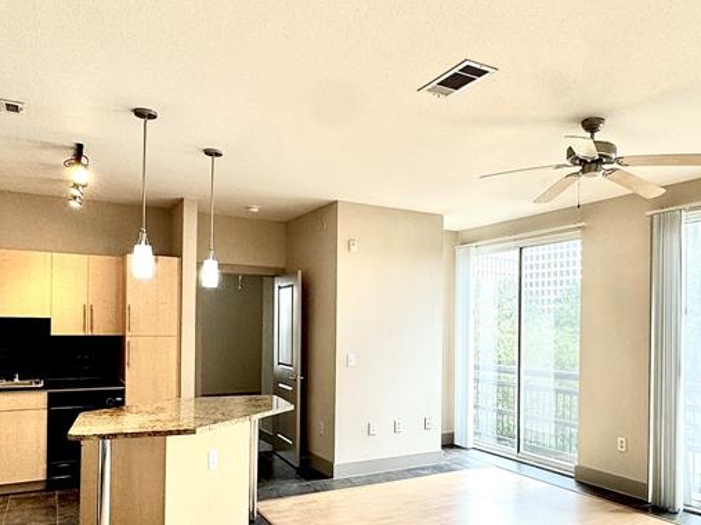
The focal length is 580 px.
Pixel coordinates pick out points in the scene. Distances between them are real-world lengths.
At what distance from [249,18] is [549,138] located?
2.23 metres

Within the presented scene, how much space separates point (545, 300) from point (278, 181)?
332cm

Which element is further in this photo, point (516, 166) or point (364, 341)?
point (364, 341)

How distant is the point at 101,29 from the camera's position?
2.71 m

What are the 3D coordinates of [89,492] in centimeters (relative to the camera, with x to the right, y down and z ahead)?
(-165, 149, 362)

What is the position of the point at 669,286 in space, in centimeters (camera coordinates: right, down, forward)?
(282, 24, 491)

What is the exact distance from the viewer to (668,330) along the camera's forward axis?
192 inches

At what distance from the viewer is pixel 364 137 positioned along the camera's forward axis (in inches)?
158

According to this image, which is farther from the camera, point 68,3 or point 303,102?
point 303,102

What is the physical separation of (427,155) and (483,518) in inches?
114

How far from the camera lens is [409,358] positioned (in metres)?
6.23

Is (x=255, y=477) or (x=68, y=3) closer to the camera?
(x=68, y=3)

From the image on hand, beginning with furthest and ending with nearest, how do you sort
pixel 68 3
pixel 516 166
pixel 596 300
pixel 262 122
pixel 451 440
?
pixel 451 440 > pixel 596 300 > pixel 516 166 > pixel 262 122 > pixel 68 3

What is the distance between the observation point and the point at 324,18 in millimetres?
2525

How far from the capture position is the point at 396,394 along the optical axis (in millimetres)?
6121

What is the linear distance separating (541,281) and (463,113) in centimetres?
357

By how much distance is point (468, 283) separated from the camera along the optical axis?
7492mm

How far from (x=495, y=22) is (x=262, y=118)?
1.69m

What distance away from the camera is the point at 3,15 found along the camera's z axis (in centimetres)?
262

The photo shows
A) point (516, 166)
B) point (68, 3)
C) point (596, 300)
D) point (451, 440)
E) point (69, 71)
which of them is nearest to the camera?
point (68, 3)

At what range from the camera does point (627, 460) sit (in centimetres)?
512

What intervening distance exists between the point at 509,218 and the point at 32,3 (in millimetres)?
5390

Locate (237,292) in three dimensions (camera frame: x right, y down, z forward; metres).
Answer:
(-1.60, 0.49, 8.39)
